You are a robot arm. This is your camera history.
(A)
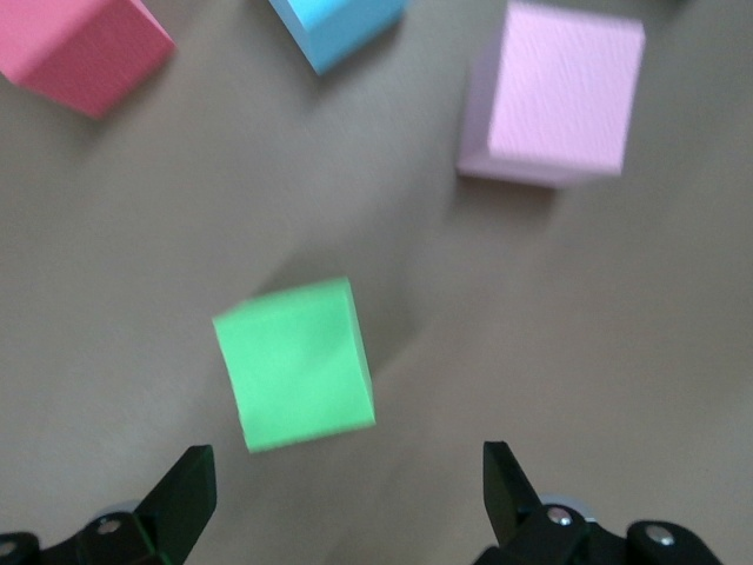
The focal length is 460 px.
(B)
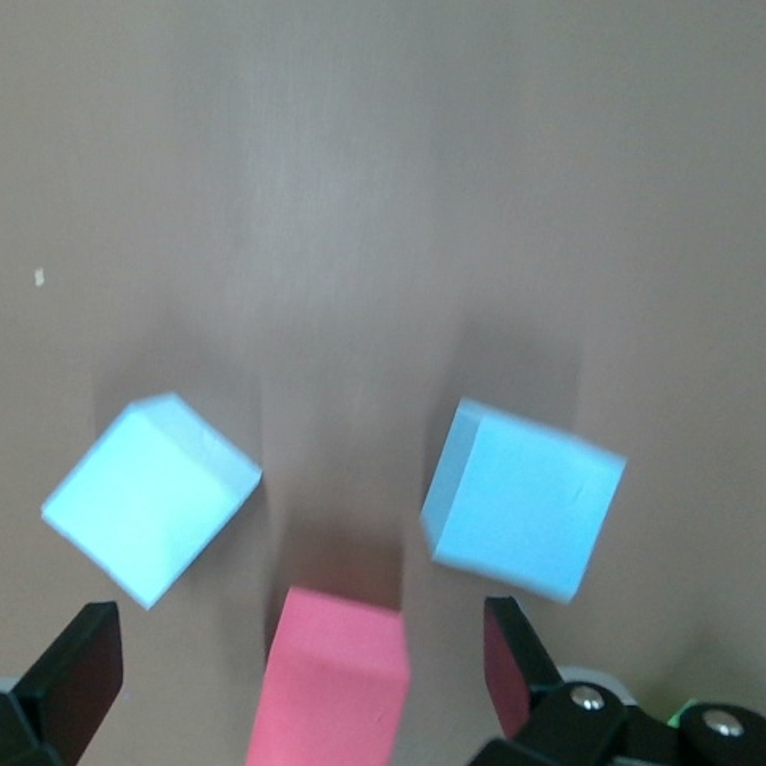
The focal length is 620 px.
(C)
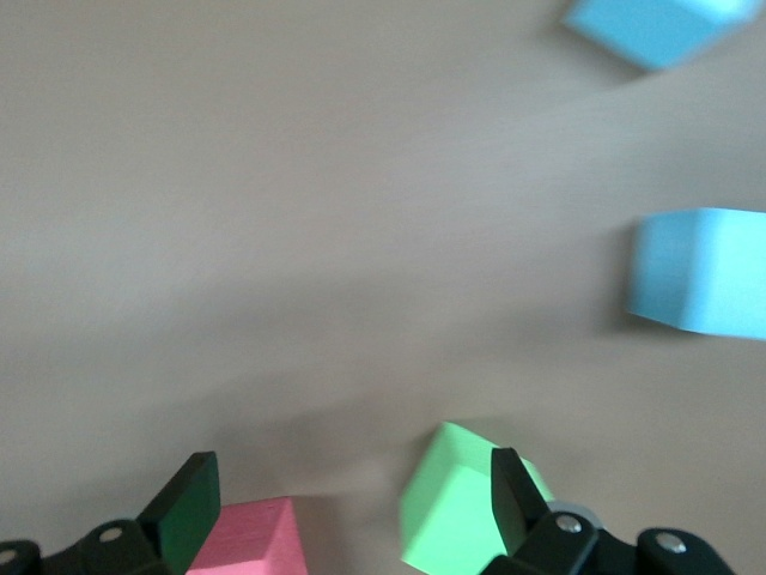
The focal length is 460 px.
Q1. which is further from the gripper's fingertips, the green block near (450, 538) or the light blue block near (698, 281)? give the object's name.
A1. The light blue block

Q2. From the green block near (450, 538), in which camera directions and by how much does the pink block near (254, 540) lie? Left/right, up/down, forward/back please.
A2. Left 4.2 in, down 0.4 in, forward 0.7 in

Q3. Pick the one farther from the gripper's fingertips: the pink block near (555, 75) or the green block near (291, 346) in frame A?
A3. The pink block

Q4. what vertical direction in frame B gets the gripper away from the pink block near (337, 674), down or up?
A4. Up

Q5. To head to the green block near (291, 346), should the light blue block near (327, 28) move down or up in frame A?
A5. Down

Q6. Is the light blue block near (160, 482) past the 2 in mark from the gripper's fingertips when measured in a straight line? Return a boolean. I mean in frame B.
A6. True

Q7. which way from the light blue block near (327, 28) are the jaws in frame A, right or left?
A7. Right

